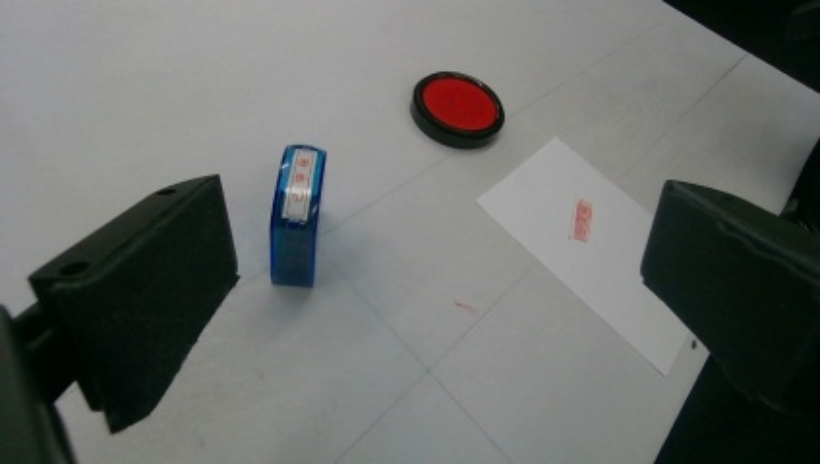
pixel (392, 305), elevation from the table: 0.0 in.
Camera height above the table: 7.9 in.
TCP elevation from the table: 4.6 in.
